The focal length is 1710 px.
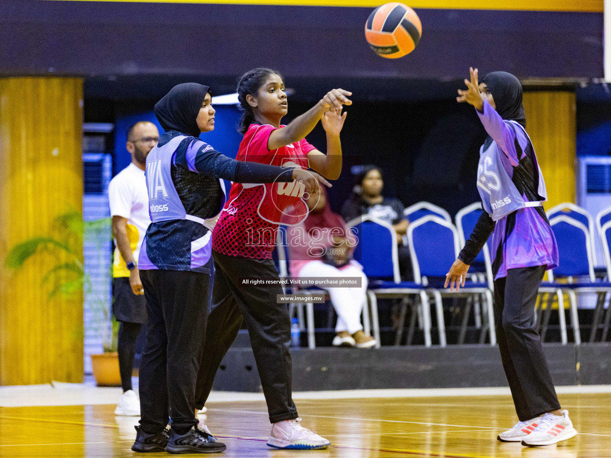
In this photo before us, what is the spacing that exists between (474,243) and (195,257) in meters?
1.74

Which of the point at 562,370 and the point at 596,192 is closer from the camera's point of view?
the point at 562,370

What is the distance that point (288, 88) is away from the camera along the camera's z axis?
18.1 meters

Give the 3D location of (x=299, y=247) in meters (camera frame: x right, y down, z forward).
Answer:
(-0.04, 0.13, 11.98)

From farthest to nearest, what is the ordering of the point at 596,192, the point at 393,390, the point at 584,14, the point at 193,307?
1. the point at 596,192
2. the point at 584,14
3. the point at 393,390
4. the point at 193,307

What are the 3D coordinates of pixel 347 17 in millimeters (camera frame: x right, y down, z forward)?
(390, -1961, 15900)

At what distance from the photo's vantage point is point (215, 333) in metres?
6.99

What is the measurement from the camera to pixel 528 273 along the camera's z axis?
7.07m

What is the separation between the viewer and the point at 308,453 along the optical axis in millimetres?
6266

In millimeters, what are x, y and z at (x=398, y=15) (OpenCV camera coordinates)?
(507, -1162, 9346)

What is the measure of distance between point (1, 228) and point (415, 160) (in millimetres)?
7885

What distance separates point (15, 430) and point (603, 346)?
6950mm

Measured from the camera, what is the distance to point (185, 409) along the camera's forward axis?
632 centimetres

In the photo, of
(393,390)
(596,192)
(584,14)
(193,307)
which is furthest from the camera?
(596,192)

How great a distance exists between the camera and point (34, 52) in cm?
1489

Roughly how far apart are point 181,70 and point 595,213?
7792 mm

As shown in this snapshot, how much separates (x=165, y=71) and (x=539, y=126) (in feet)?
15.4

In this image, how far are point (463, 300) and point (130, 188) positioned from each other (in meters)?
6.59

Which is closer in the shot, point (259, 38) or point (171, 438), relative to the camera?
point (171, 438)

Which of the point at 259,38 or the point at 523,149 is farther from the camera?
the point at 259,38

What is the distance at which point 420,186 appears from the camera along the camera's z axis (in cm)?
2204

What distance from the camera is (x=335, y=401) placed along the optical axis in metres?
11.2

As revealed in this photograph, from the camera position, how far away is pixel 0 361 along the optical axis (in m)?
15.4
